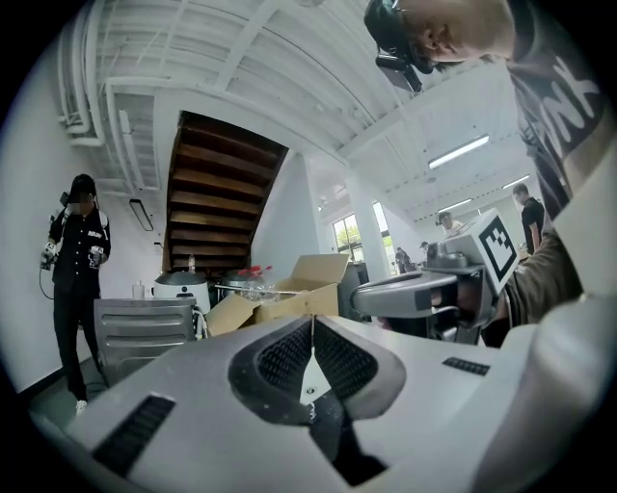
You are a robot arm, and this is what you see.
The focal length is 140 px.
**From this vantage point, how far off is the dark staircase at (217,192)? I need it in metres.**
1.703 metres

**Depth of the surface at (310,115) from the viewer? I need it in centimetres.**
138.9 centimetres

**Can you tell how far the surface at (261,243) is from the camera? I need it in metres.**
2.284 metres

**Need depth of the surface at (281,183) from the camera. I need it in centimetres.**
196.7 centimetres

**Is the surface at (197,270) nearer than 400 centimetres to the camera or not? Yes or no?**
Yes

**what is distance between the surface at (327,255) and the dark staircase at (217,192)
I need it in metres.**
1.678 metres

